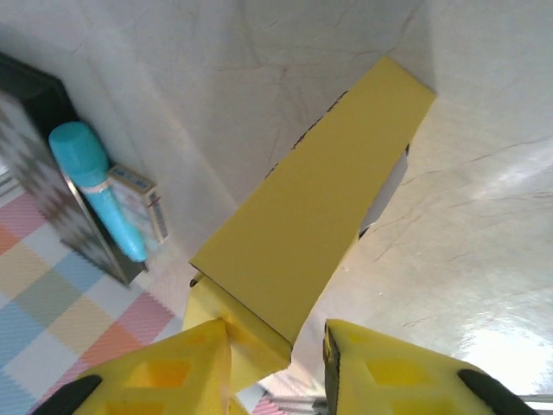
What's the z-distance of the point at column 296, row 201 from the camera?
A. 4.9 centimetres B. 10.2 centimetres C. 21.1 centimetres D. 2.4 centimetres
B.

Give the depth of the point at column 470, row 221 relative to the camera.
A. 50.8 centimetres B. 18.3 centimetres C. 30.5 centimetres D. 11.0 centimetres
B.

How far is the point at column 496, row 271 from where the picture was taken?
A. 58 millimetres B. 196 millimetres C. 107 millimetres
B.

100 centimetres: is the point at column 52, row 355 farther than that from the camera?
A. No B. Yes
A.

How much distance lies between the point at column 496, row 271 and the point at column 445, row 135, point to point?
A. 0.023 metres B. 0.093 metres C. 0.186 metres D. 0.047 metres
B.

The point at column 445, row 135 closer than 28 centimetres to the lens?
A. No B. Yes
B.

